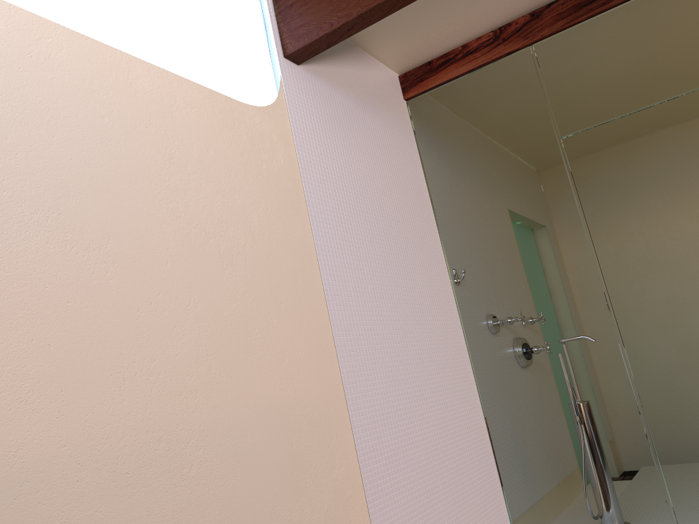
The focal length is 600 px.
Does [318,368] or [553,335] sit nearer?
[318,368]

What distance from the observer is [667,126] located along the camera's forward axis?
2465mm

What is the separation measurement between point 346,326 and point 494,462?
1.18m

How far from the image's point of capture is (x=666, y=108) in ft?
8.11

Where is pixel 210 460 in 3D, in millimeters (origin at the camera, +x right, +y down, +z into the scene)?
(-334, 420, 1454)

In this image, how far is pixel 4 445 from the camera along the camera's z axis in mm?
1082

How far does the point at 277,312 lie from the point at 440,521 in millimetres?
1072

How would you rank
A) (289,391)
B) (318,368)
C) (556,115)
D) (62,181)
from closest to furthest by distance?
(62,181), (289,391), (318,368), (556,115)

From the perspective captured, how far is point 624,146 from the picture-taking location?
8.36ft

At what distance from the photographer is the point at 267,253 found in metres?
1.84

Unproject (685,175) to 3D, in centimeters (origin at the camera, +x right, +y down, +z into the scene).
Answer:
(134, -44, 241)

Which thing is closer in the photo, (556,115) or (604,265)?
(604,265)

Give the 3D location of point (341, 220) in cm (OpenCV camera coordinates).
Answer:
(-3, -24, 226)

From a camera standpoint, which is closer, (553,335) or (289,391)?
(289,391)

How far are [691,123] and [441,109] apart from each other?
112 centimetres

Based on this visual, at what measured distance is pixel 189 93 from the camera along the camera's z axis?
178cm

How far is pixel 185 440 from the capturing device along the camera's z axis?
4.62 feet

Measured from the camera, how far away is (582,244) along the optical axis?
2.61m

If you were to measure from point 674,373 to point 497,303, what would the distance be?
77 cm

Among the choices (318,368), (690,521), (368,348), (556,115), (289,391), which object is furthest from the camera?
(556,115)

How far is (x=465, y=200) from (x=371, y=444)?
140 centimetres

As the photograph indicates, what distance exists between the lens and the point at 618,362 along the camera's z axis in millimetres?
2502

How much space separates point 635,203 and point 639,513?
4.15ft
